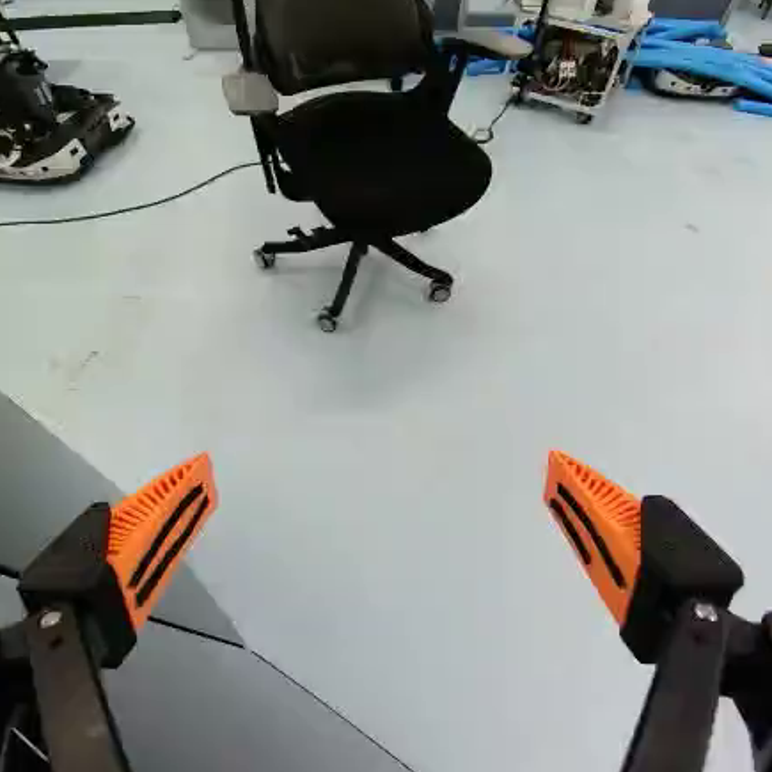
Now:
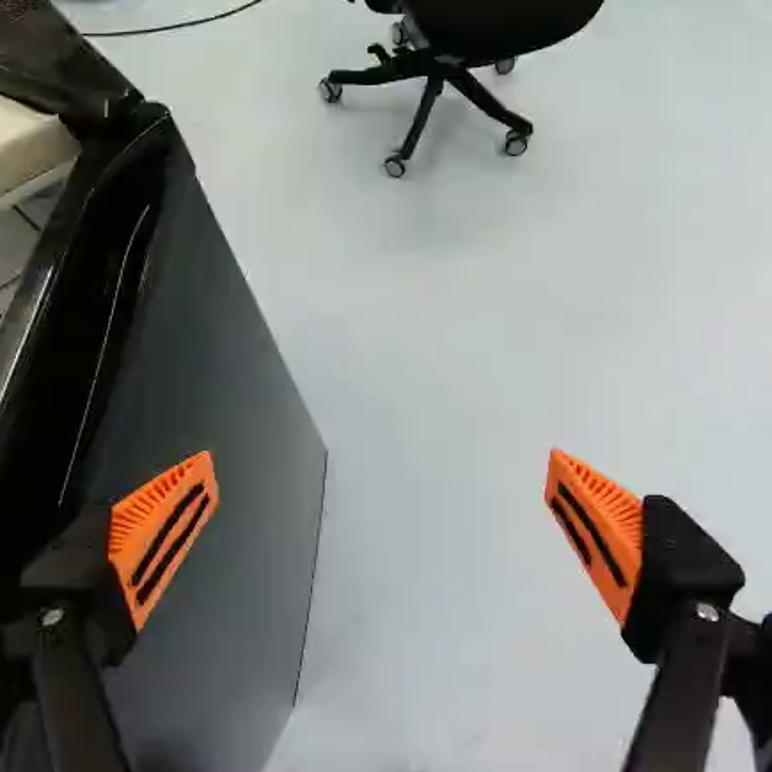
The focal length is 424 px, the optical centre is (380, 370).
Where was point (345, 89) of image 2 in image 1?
[278, 257]
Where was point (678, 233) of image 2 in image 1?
[604, 361]
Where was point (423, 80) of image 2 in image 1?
[348, 245]
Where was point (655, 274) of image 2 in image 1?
[590, 404]
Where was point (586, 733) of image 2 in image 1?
out of view
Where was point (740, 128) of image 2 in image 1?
[640, 258]
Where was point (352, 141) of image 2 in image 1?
[286, 302]
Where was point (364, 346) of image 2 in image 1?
[301, 518]
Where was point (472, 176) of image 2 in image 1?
[403, 325]
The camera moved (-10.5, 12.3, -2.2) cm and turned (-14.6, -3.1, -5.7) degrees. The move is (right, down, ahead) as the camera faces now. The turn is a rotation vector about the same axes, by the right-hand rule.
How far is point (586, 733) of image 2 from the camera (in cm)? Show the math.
Match in image 1: out of view, so can't triangulate
Depth by eye: about 74.5 cm
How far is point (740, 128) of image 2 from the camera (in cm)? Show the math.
Match in image 1: (640, 258)
Lens distortion: too large to triangulate
Depth by eye: about 136.1 cm
